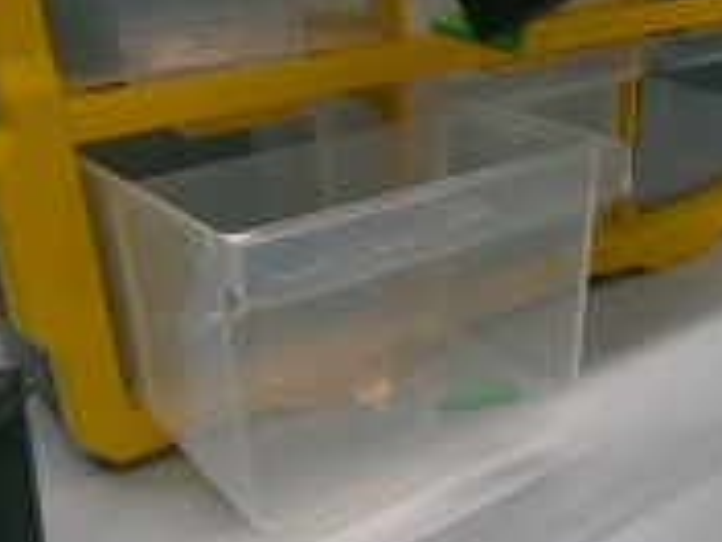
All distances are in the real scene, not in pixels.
distance from the spot at x=297, y=125 to the spot at x=276, y=457:
0.126 metres
the spot at x=297, y=125 depth value:
0.303 metres
estimated 3D distance, the spot at x=92, y=281 to the spot at x=371, y=523:
0.108 metres
less depth (the spot at x=276, y=457 vs the spot at x=244, y=10):
The spot at x=276, y=457
viewer distance to the spot at x=367, y=515:
0.263 metres
the spot at x=445, y=437 → the spot at x=244, y=10 length:
0.144 metres
the spot at x=445, y=437 z-depth:
0.252 metres
depth at the spot at x=92, y=281:
0.256 metres
